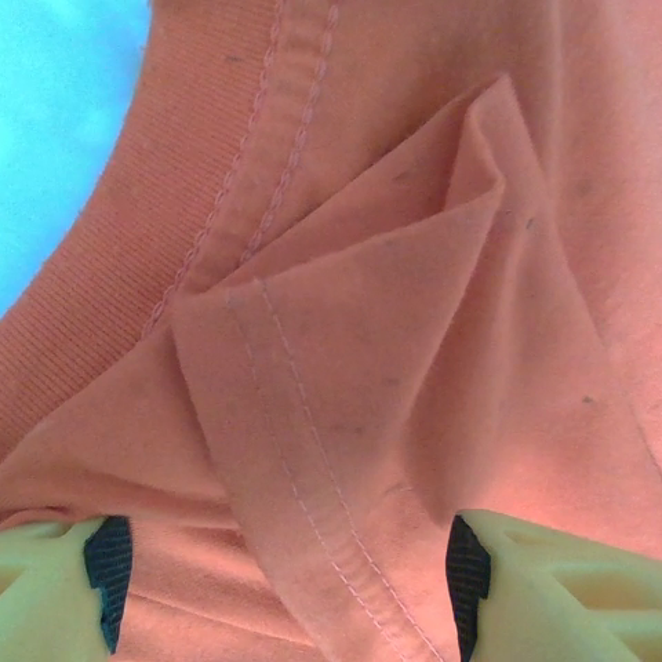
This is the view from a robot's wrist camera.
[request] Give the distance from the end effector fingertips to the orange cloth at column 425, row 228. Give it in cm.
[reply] 5.9 cm.
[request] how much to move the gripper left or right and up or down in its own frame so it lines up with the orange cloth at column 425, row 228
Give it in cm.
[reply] 2.4 cm right, then 4.7 cm up.
